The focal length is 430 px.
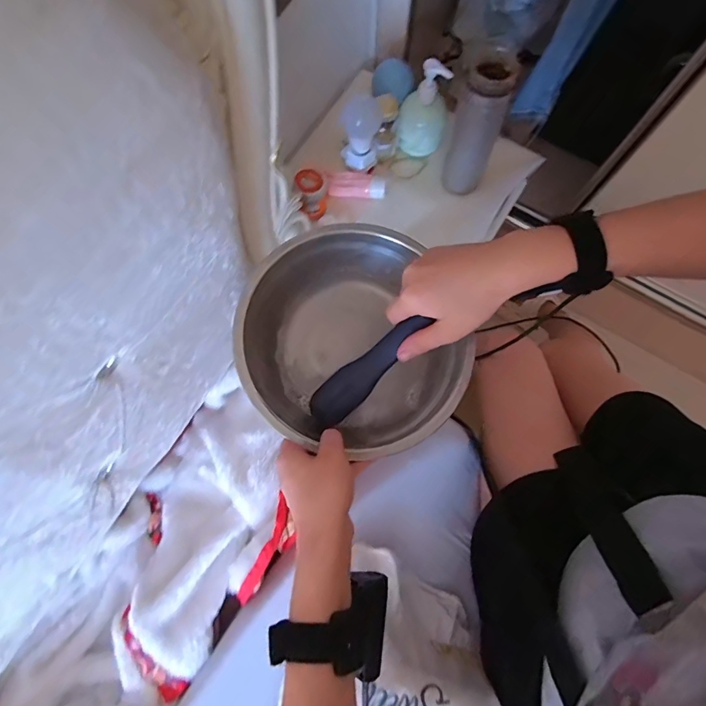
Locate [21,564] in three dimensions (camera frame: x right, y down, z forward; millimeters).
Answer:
(-305, 195, 396)

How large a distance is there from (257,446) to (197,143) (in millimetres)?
324

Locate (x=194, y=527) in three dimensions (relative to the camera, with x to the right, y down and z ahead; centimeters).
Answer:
(-18.5, 20.3, 50.3)

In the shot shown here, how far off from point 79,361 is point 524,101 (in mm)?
838

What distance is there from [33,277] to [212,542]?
348mm

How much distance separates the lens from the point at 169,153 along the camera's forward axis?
30.1 centimetres

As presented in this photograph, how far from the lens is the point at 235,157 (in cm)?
40.8

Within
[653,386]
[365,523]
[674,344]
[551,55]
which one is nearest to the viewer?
[365,523]

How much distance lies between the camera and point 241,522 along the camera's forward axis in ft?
1.656

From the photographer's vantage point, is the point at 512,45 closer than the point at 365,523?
No

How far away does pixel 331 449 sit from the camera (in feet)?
1.172

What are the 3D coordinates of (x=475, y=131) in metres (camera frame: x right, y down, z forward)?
(0.180, -0.324, 0.629)

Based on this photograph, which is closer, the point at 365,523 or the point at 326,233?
the point at 326,233

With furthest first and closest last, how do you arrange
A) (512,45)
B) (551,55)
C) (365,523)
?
(512,45) → (551,55) → (365,523)

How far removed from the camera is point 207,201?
353mm

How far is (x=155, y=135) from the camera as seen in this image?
0.285m

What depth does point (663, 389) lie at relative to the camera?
1271 millimetres

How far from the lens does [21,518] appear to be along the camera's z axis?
371 mm

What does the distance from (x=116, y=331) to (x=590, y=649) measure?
44.4cm

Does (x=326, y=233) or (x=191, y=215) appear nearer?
(x=191, y=215)

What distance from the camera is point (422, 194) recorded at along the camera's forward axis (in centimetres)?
72.0

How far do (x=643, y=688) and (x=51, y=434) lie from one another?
1.427 feet

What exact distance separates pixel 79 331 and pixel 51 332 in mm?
22
